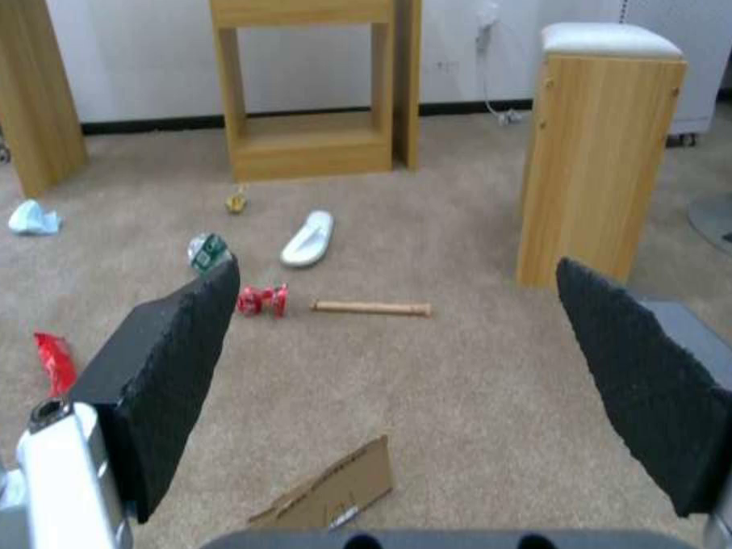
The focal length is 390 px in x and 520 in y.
The depth of the cardboard at pixel (327, 492) is 0.51 m.
The additional distance from the camera to the point at (215, 132), beyond the point at (386, 100), is 0.51 m.
The Euclidean distance from the cardboard at pixel (327, 492) to the point at (215, 132) measures 1.70 m.
The picture puts the point at (488, 154) at a depth of 1.60 m.
In this image, the point at (228, 175) is behind the point at (551, 277) by roughly 0.56 m.
The depth of the point at (357, 159) is 1.43 m.
The point at (551, 277) lies at a distance from the point at (357, 159) of about 0.77 m.
The Euclidean distance from the point at (386, 100) to the point at (551, 297) measures 0.78 m.
